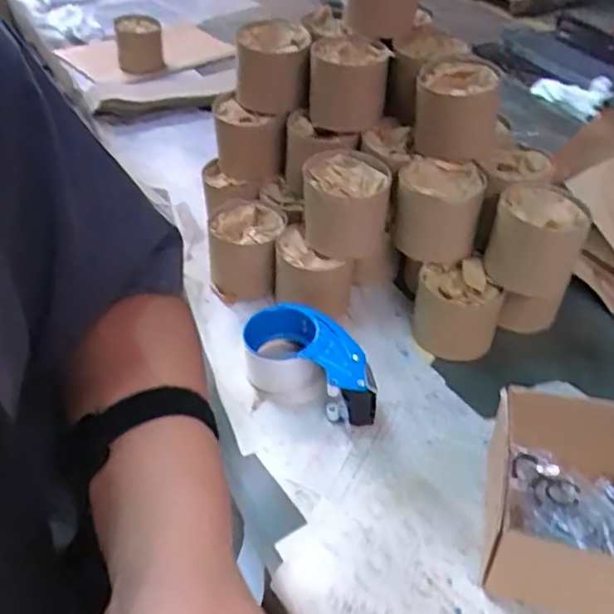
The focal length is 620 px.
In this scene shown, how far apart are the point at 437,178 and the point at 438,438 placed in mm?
272

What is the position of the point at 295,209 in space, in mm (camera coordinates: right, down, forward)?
(-14, -118, 752)

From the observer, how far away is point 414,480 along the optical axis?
22.26 inches

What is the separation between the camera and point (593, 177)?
0.736m

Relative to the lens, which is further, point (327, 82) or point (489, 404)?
point (327, 82)

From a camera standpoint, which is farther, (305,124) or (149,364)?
(305,124)

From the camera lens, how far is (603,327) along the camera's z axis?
71.4cm

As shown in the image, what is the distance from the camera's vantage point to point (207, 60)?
4.733ft

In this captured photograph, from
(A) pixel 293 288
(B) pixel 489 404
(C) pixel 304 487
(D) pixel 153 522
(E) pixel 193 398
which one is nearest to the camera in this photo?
(D) pixel 153 522

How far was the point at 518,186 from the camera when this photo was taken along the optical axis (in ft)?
2.227

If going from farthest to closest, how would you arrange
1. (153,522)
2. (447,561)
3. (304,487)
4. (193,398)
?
(304,487) > (447,561) > (193,398) > (153,522)

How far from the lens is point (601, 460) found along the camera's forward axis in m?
0.566

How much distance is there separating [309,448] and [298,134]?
381 mm

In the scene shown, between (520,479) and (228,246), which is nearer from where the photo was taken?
(520,479)

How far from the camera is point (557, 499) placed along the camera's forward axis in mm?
544

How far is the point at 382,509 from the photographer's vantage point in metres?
0.544

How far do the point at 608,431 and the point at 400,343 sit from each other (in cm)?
23.2

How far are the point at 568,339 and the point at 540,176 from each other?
0.605 ft

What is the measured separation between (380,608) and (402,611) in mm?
17

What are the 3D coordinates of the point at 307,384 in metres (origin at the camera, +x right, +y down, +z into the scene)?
(0.000, 0.082, 0.654)

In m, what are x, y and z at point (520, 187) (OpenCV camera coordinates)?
(0.232, -0.129, 0.674)

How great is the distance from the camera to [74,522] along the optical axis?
0.268 metres

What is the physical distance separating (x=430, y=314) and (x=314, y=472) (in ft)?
0.717
